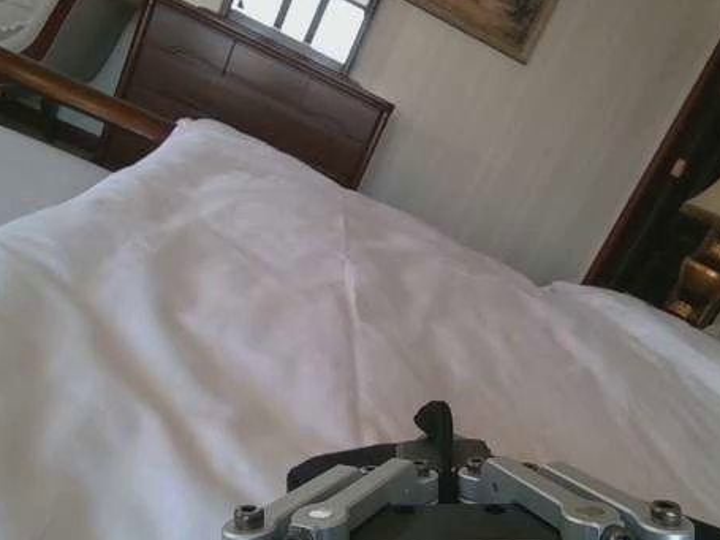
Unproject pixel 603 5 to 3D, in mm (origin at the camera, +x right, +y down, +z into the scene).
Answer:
(1319, -1426, 3355)

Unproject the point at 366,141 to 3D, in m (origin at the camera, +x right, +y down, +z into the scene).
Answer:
(0.036, -0.601, 2.995)

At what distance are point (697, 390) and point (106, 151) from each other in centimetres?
261.2

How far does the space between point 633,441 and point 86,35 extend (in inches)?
109.90

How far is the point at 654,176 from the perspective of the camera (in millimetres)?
3517

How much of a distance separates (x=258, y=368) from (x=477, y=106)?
3.26 meters

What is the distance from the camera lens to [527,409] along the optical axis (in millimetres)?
604

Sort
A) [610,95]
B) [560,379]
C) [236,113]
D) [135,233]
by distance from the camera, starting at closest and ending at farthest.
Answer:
[135,233] < [560,379] < [236,113] < [610,95]

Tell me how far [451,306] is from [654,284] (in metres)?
3.17

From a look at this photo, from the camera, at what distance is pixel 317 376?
0.45 metres

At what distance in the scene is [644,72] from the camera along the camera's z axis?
3468 mm

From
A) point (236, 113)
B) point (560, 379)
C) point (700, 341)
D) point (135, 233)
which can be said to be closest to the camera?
point (135, 233)

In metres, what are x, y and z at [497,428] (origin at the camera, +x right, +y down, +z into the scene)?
(0.119, 0.137, 0.524)

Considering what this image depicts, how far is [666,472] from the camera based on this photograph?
2.015 ft

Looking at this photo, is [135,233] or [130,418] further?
[135,233]

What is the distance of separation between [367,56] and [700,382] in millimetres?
2631

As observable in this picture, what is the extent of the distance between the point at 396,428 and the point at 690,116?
364.4 cm

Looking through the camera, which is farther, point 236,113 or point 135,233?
point 236,113

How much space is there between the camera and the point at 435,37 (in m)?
3.35

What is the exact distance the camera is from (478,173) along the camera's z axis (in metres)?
3.56

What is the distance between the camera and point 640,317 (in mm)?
1475

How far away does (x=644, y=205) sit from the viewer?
355.9 centimetres

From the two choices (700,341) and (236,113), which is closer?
(700,341)
